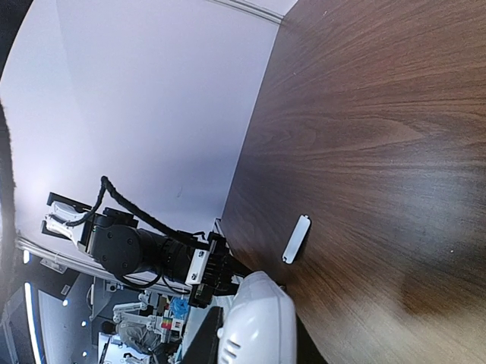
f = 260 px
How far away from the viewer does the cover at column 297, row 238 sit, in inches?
Around 12.1 inches.

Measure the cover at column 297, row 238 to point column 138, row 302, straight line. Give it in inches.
approx 51.4 inches

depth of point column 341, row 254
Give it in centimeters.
The depth is 22.7 centimeters.

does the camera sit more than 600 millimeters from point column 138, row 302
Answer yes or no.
Yes

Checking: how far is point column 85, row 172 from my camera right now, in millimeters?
Depth: 724 millimeters.

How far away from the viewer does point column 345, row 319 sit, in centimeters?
Estimated at 19.0 centimeters.

